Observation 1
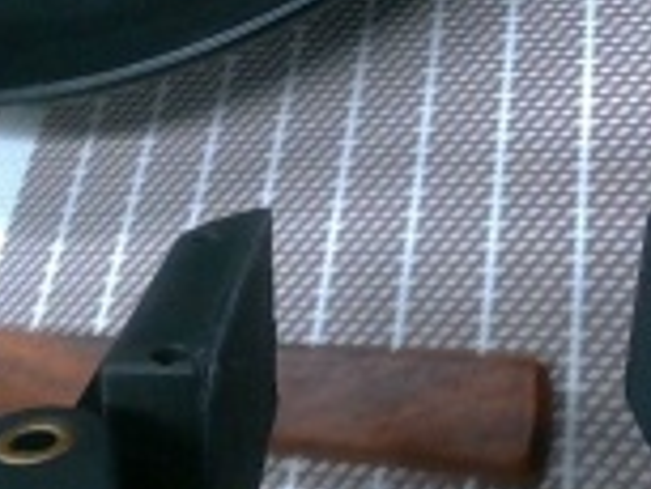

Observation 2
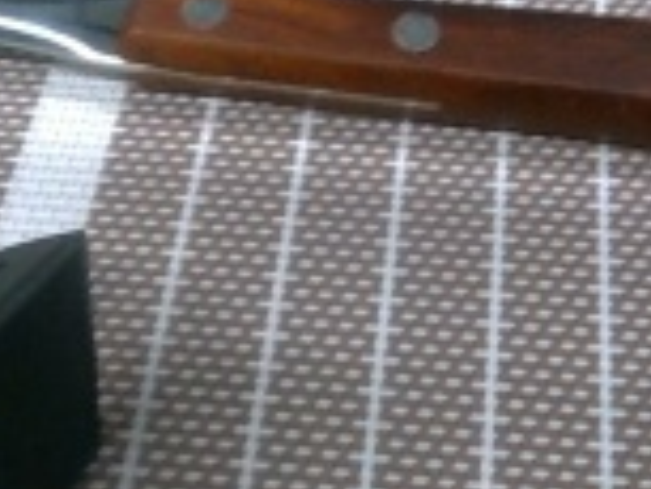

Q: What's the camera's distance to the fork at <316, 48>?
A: 0.114 m
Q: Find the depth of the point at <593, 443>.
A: 0.100 m
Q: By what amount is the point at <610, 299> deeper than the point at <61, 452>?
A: 0.023 m
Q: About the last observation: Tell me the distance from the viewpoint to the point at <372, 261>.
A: 0.111 m
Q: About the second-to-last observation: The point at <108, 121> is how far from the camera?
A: 0.173 m
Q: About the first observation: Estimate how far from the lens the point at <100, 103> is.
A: 0.176 m
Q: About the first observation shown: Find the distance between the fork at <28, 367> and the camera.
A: 0.143 m
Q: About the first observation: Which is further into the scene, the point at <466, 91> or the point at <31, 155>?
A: the point at <31, 155>
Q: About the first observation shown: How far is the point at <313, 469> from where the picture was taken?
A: 0.132 m
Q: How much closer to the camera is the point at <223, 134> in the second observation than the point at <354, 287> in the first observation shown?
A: 0.021 m
